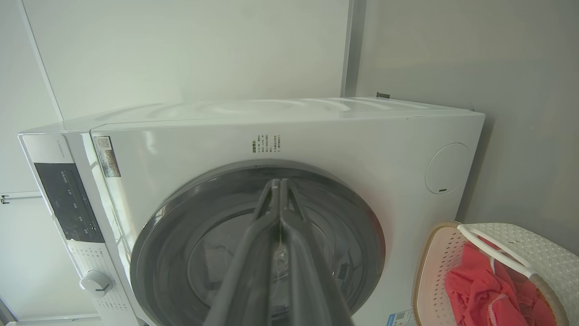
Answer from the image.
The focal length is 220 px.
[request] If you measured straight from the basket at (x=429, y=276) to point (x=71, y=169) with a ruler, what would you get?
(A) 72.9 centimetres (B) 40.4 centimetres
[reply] A
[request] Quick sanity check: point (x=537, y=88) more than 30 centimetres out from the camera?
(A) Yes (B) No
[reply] A
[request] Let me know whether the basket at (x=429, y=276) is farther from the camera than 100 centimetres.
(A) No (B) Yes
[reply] A
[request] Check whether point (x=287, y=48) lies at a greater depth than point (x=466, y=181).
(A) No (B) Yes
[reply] B
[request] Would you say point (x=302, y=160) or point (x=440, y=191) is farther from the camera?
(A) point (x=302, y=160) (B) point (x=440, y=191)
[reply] B
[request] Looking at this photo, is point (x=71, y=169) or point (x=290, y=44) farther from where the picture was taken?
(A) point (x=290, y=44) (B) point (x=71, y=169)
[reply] A
